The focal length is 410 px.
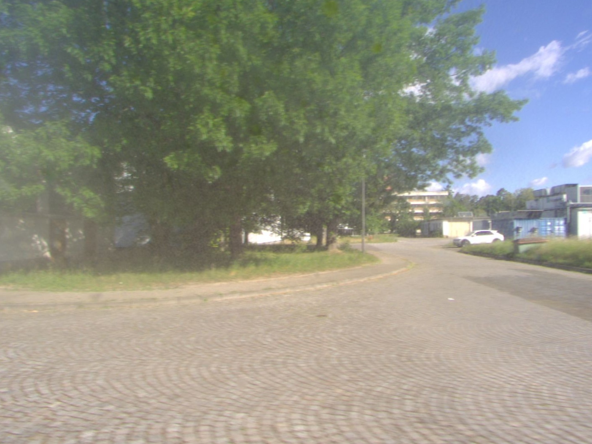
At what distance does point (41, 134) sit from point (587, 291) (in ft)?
46.6

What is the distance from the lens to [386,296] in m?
9.99

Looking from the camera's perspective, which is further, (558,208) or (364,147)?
(558,208)

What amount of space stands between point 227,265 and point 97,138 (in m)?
5.77

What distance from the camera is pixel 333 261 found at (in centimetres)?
1760

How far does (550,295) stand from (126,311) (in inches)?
382

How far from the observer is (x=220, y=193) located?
12486mm

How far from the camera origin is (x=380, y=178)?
76.6 feet

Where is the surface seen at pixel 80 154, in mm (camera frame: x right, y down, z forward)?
(-4869, -1449, 9496)

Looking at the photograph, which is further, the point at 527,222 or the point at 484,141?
the point at 527,222

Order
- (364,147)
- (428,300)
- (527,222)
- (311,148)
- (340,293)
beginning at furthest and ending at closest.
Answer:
(527,222), (364,147), (311,148), (340,293), (428,300)

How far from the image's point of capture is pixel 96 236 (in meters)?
19.0

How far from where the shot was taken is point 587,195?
129 ft

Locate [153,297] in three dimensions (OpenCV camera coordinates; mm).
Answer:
(-3287, 1681, 9584)

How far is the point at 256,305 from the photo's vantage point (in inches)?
360

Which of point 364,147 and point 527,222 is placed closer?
point 364,147

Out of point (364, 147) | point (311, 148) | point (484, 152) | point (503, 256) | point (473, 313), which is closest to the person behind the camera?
point (473, 313)

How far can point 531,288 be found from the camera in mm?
11048

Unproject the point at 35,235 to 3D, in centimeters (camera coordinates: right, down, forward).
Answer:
(-948, 48, 1521)

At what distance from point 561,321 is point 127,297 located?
881 cm

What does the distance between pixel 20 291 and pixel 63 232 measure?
694 cm

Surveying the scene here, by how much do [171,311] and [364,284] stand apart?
629 cm

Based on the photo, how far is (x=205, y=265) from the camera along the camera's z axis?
14.0 metres
